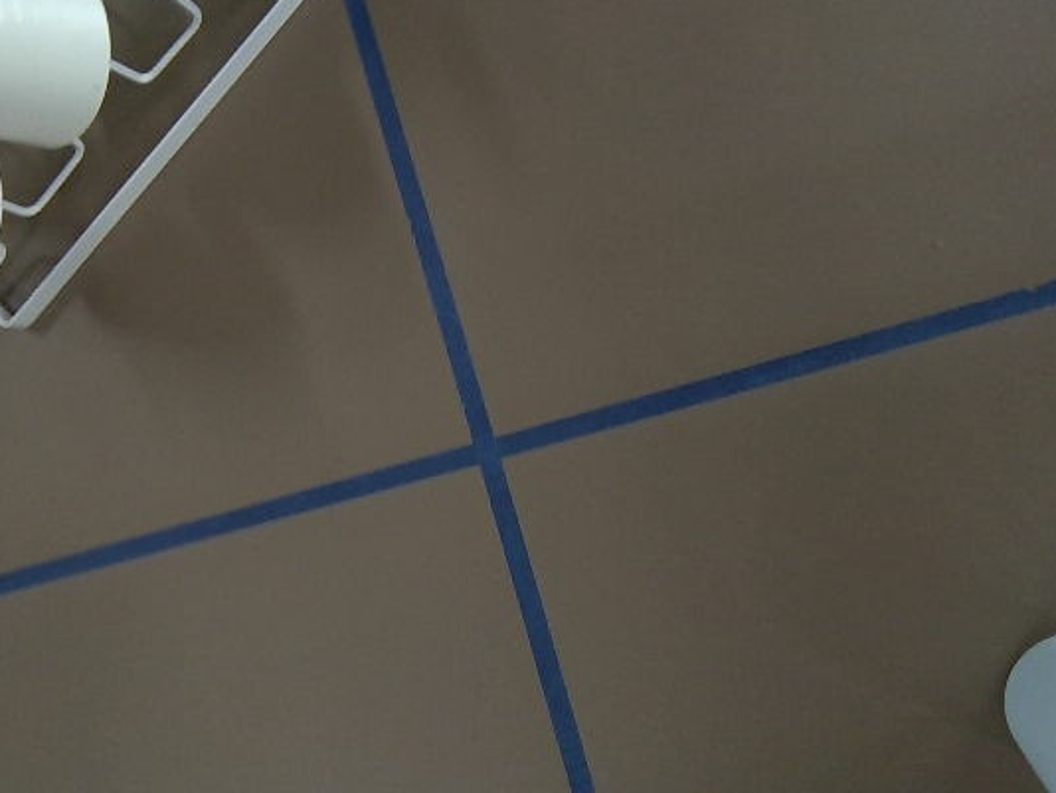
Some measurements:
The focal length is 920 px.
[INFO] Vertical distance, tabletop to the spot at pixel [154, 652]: 0.000 meters
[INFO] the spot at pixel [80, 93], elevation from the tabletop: 0.093 meters
